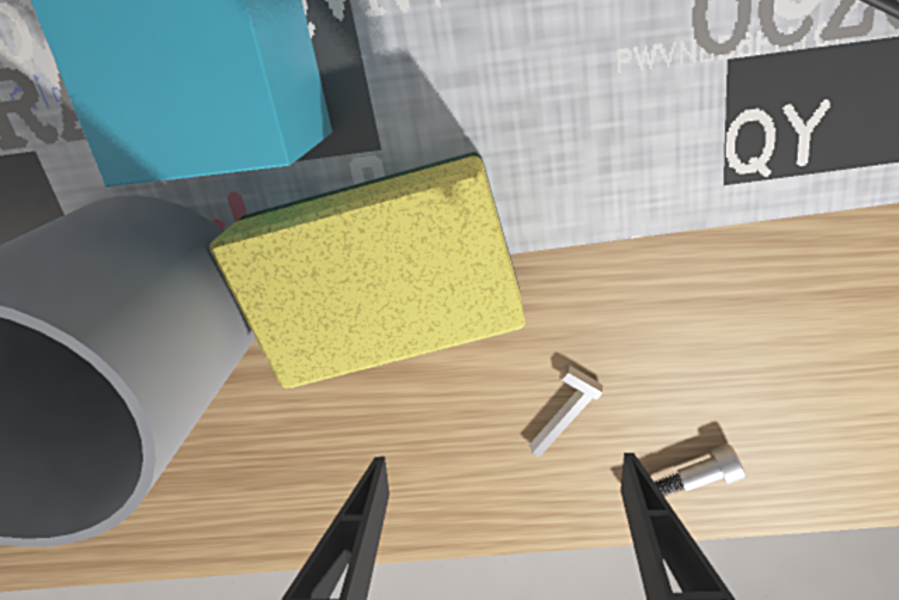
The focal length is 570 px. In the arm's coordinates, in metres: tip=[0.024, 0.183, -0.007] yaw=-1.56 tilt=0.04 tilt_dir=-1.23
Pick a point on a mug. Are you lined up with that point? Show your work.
Mug: pixel (40, 403)
Spot straight below the gripper: (495, 322)
Offset right in the image ≈ -0.155 m
Offset up in the image ≈ -0.005 m
Image right, in the arm's axes = (cos(yaw), sin(yaw)) = (cos(-1.56), sin(-1.56)) = (0.011, -1.000)
Image up, in the arm's axes = (-sin(yaw), cos(yaw)) = (1.000, 0.011)
Move = offset right × image right + offset up × image up = -0.155 × (0.011, -1.000) + (-0.005) × (1.000, 0.011) = (-0.007, 0.155) m
Target = tip + move = (0.024, 0.183) + (-0.007, 0.155) = (0.017, 0.338) m
Distance to move = √((-0.007)² + 0.155²) = 0.155 m
Lined up (within 0.02 m)? 0.155 ≥ 0.02, so no
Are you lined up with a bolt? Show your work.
Bolt: pixel (704, 471)
Spot straight below the gripper: (495, 322)
Offset right in the image ≈ 0.090 m
Offset up in the image ≈ -0.072 m
Image right, in the arm's axes = (cos(yaw), sin(yaw)) = (cos(-1.56), sin(-1.56)) = (0.011, -1.000)
Image up, in the arm's axes = (-sin(yaw), cos(yaw)) = (1.000, 0.011)
Move = offset right × image right + offset up × image up = 0.090 × (0.011, -1.000) + (-0.072) × (1.000, 0.011) = (-0.071, -0.091) m
Target = tip + move = (0.024, 0.183) + (-0.071, -0.091) = (-0.047, 0.092) m
Distance to move = √((-0.071)² + (-0.091)²) = 0.115 m
Lined up (within 0.02 m)? 0.115 ≥ 0.02, so no
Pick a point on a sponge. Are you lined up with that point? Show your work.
Sponge: pixel (374, 271)
Spot straight below the gripper: (495, 322)
Offset right in the image ≈ -0.040 m
Offset up in the image ≈ 0.037 m
Image right, in the arm's axes = (cos(yaw), sin(yaw)) = (cos(-1.56), sin(-1.56)) = (0.011, -1.000)
Image up, in the arm's axes = (-sin(yaw), cos(yaw)) = (1.000, 0.011)
Move = offset right × image right + offset up × image up = -0.040 × (0.011, -1.000) + 0.037 × (1.000, 0.011) = (0.037, 0.040) m
Target = tip + move = (0.024, 0.183) + (0.037, 0.040) = (0.061, 0.223) m
Distance to move = √(0.037² + 0.040²) = 0.054 m
Lined up (within 0.02 m)? 0.054 ≥ 0.02, so no
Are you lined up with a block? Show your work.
Block: pixel (186, 66)
Spot straight below the gripper: (495, 322)
Offset right in the image ≈ -0.076 m
Offset up in the image ≈ 0.103 m
Image right, in the arm's axes = (cos(yaw), sin(yaw)) = (cos(-1.56), sin(-1.56)) = (0.011, -1.000)
Image up, in the arm's axes = (-sin(yaw), cos(yaw)) = (1.000, 0.011)
Move = offset right × image right + offset up × image up = -0.076 × (0.011, -1.000) + 0.103 × (1.000, 0.011) = (0.102, 0.077) m
Target = tip + move = (0.024, 0.183) + (0.102, 0.077) = (0.126, 0.260) m
Distance to move = √(0.102² + 0.077²) = 0.128 m
Lined up (within 0.02 m)? 0.128 ≥ 0.02, so no
